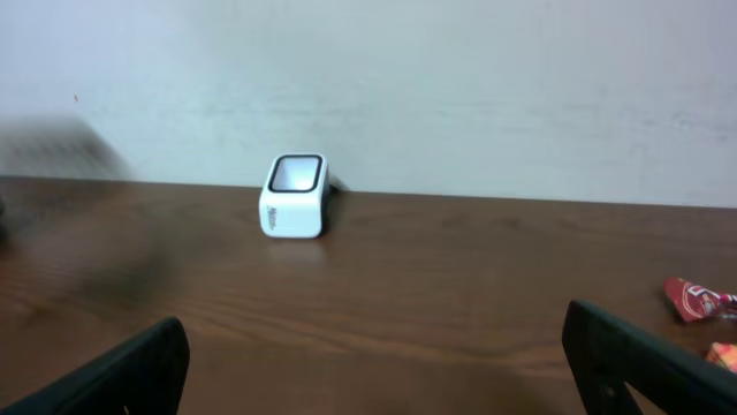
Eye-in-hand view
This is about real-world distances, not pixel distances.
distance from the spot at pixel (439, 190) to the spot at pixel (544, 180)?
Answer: Roughly 16.6 centimetres.
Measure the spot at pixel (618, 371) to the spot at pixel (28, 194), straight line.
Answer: Roughly 96.2 centimetres.
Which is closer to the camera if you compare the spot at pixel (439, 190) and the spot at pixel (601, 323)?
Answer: The spot at pixel (601, 323).
